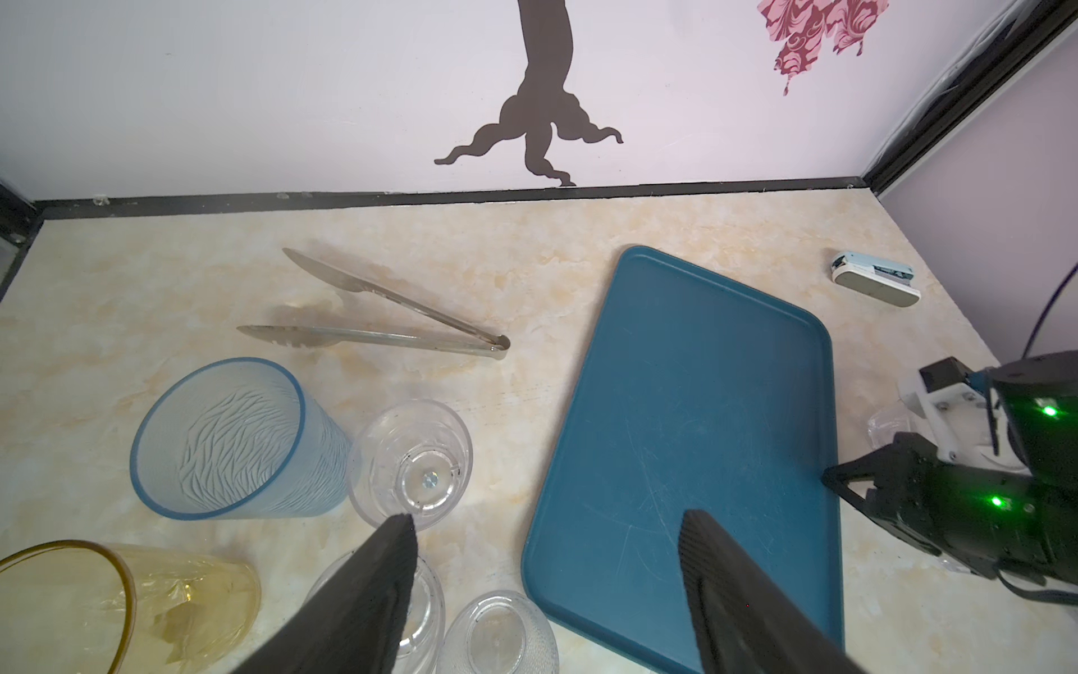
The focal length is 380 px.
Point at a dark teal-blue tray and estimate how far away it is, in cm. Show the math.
Location: (700, 408)
Edges: (561, 430), (840, 520)
Apparent span = sqrt((840 - 561)^2 + (520 - 430)^2) = 293 px
Physical span: about 28.1 cm
Depth = focal length * physical span / apparent span = 380 * 28.1 / 293 = 36.4 cm
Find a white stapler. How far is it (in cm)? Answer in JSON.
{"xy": [874, 279], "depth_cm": 49.0}
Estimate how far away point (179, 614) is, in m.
0.197
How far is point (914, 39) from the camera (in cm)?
48.5
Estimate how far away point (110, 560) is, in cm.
17.4
